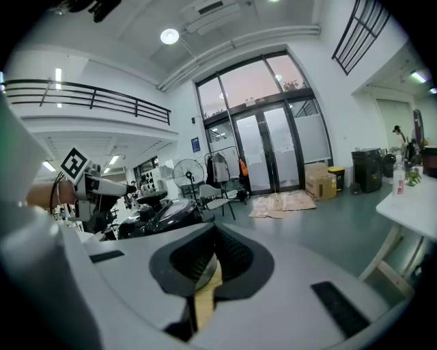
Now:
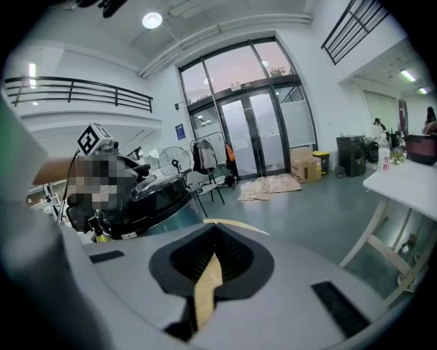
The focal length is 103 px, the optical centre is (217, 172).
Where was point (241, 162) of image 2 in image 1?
[254, 177]
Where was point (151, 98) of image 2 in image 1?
[169, 111]
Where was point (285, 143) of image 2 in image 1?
[300, 159]
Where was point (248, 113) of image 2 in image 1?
[261, 127]
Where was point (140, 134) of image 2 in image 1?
[157, 144]
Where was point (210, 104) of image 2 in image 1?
[225, 119]
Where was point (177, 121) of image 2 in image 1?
[193, 134]
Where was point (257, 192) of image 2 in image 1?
[270, 209]
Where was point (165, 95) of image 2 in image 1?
[182, 108]
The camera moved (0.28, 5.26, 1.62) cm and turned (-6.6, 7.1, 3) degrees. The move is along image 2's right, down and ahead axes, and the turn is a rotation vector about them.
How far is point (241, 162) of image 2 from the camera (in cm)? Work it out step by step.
Match in image 1: (254, 177)
Lens distortion: small
With the camera's turn undone = (254, 177) rotated by (6.6, -7.1, -3) degrees = (240, 164)
Shift in y = 164 - 162 = 2 px, too small to triangulate
Estimated depth ≈ 303.1 cm
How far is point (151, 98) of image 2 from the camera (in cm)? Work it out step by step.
Match in image 1: (169, 111)
Lens distortion: too large to triangulate
Estimated depth ≈ 292.3 cm
